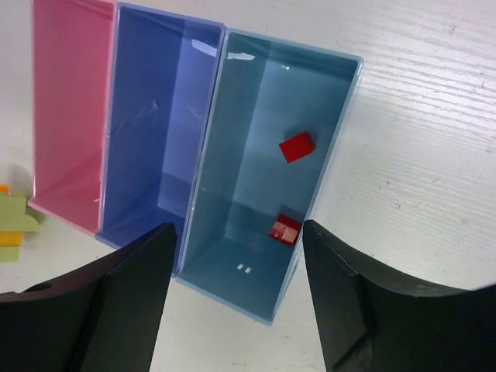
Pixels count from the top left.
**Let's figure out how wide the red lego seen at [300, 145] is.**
1.5 centimetres.

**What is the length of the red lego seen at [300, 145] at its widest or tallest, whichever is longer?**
2.3 centimetres.

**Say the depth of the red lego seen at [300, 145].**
21.8 centimetres.

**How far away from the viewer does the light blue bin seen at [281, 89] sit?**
22.7 centimetres.

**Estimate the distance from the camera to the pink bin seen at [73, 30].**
23.6 centimetres.

